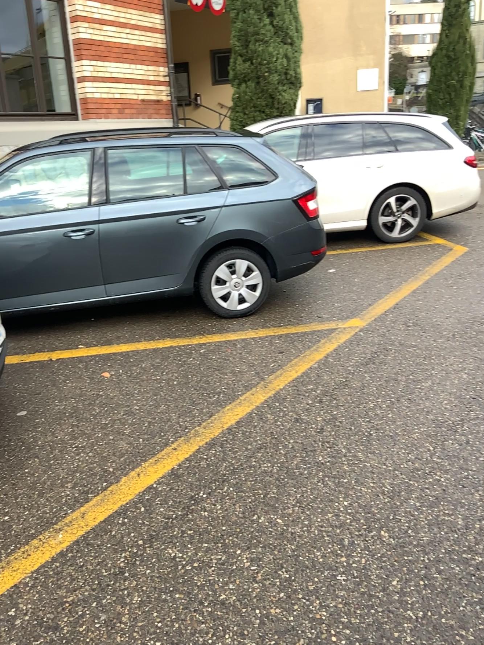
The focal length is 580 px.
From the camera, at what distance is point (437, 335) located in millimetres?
4133

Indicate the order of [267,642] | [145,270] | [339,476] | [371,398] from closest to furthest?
1. [267,642]
2. [339,476]
3. [371,398]
4. [145,270]

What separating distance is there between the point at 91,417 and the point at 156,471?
75 cm

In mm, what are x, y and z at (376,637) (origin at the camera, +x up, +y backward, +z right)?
(-989, -1823, 424)

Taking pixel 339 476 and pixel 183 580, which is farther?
pixel 339 476

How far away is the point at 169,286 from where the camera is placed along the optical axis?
452 cm

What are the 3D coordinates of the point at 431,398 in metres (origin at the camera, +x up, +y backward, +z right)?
(-0.43, -3.31, 1.08)

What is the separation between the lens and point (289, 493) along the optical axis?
2.54m

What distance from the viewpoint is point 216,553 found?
220 centimetres

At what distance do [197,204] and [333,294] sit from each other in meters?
1.36

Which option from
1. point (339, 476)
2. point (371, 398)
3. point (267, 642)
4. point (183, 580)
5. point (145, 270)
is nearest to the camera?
point (267, 642)

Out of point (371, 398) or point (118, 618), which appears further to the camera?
point (371, 398)

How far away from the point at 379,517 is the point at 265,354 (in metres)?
1.77

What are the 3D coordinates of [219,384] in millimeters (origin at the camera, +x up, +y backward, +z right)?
(-383, -3585, -142)

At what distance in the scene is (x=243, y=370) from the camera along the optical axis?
3.76 m

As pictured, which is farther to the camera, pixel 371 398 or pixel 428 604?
pixel 371 398

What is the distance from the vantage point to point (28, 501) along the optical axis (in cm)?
255

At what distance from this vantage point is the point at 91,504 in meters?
2.51

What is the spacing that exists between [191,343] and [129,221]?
1.04 m

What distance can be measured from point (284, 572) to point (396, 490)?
690mm

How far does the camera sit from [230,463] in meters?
2.78

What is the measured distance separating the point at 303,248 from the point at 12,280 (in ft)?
7.53

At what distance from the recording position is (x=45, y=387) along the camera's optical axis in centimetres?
363
